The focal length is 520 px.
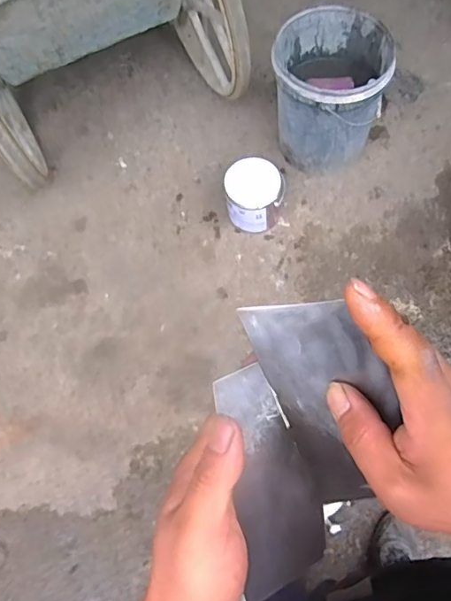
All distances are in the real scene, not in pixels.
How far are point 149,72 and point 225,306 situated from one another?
927mm

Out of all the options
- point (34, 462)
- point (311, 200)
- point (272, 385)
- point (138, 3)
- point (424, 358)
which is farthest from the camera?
point (311, 200)

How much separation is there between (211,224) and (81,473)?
2.588ft

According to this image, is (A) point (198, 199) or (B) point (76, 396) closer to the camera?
(B) point (76, 396)

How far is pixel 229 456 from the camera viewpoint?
0.812ft

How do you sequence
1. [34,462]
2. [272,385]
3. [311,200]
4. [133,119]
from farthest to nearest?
[133,119]
[311,200]
[34,462]
[272,385]

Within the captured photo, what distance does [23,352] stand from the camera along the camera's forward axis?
1.51 meters

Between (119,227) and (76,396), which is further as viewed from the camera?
(119,227)

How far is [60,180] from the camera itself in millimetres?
1706

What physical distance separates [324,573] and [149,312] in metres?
0.96

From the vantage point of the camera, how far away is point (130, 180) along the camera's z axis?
1.68 metres

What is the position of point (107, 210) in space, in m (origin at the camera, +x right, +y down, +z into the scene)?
(-0.367, -0.284, 1.644)

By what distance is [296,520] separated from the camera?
31.2cm

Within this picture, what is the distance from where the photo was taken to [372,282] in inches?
57.92

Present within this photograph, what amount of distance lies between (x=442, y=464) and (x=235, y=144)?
5.112ft

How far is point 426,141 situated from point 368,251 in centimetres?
47.0

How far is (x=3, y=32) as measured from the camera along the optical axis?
111.3 cm

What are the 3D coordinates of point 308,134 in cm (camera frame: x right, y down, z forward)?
(23.5, -47.1, 143.2)

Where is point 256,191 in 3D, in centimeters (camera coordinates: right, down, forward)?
(8.9, -30.3, 142.4)

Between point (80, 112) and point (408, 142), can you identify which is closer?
point (408, 142)

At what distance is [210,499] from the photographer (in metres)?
0.24

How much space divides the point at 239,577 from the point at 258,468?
0.198 feet

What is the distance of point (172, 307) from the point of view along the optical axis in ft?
4.99
